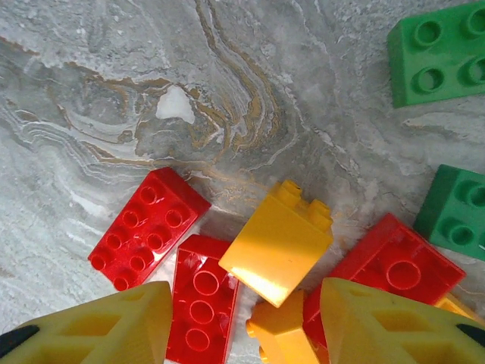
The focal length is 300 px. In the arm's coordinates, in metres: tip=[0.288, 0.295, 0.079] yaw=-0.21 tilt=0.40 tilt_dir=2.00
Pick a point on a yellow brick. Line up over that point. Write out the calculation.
Yellow brick: at (285, 236)
Where the gripper would land: (263, 260)
Gap right in the image ≈ 0.009 m
Gap up in the image ≈ 0.010 m
Image right, in the arm's axes = (cos(yaw), sin(yaw)) = (cos(-0.21), sin(-0.21)) = (0.978, -0.208)
Image up, in the arm's axes = (-sin(yaw), cos(yaw)) = (0.208, 0.978)
Move = gap right × image right + gap up × image up = 0.009 × (0.978, -0.208) + 0.010 × (0.208, 0.978) = (0.011, 0.008) m
Target = tip + move = (0.288, 0.295) + (0.011, 0.008) = (0.299, 0.303) m
Distance to move = √(0.011² + 0.008²) = 0.014 m
Lined up before moving (within 0.02 m)? 0.014 < 0.02, so yes
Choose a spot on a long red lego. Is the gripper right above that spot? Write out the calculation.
Long red lego: at (165, 206)
Where the gripper would land: (263, 260)
Gap right in the image ≈ -0.049 m
Gap up in the image ≈ 0.018 m
Image right, in the arm's axes = (cos(yaw), sin(yaw)) = (cos(-0.21), sin(-0.21)) = (0.978, -0.208)
Image up, in the arm's axes = (-sin(yaw), cos(yaw)) = (0.208, 0.978)
Move = gap right × image right + gap up × image up = -0.049 × (0.978, -0.208) + 0.018 × (0.208, 0.978) = (-0.044, 0.028) m
Target = tip + move = (0.288, 0.295) + (-0.044, 0.028) = (0.244, 0.323) m
Distance to move = √((-0.044)² + 0.028²) = 0.052 m
Lined up (within 0.02 m)? 0.052 ≥ 0.02, so no
